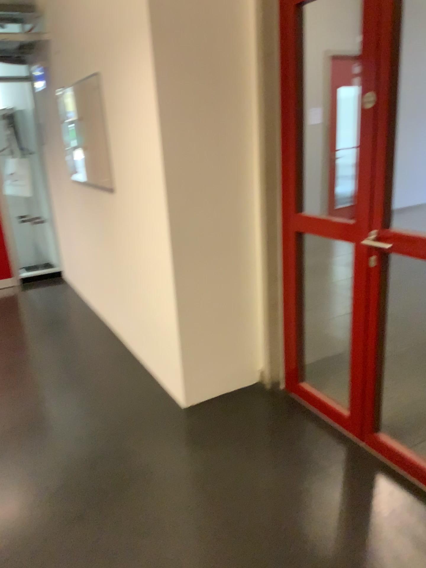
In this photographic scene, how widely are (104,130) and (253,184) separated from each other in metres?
0.97

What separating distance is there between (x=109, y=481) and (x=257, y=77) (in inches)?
83.5

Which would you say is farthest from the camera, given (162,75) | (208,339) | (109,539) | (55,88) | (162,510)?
(55,88)

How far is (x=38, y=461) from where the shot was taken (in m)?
2.38

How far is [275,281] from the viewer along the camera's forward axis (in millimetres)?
2611

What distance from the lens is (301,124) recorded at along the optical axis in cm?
271

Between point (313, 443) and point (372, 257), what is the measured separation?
1.02 meters

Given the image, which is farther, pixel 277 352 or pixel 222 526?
pixel 277 352

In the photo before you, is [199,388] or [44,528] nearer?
[44,528]

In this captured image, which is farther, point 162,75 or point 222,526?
point 162,75

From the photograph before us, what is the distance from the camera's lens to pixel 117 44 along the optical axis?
2.36 meters

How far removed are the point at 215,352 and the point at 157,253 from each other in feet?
2.32

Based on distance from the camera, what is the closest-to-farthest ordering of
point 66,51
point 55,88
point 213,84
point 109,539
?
point 109,539 → point 213,84 → point 66,51 → point 55,88

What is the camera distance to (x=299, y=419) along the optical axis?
8.52 ft

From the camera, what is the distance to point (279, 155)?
7.75ft

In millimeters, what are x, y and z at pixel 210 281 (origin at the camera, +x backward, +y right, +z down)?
(-2635, -7, 23)

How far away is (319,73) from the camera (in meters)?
2.64

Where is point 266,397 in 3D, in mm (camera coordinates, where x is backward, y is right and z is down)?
(-2828, 327, 720)

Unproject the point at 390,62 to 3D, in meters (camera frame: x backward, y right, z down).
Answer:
(-1.79, 0.68, -0.82)

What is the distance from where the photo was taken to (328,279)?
9.94 ft

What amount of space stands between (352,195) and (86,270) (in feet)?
8.15

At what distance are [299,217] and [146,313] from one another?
1.08 m

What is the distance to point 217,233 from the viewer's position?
2.58 metres
